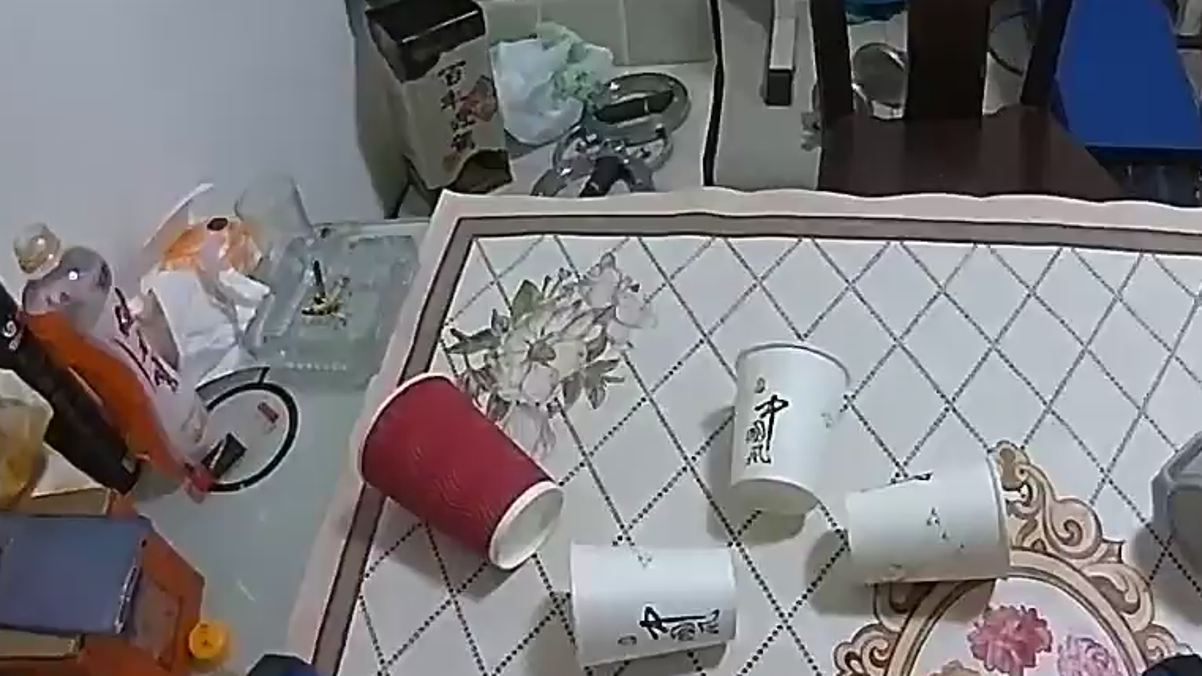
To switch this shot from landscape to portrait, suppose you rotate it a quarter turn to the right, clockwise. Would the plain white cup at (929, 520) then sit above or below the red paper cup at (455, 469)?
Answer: below
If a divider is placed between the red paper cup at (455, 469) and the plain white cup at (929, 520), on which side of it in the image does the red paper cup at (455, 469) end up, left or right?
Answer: left
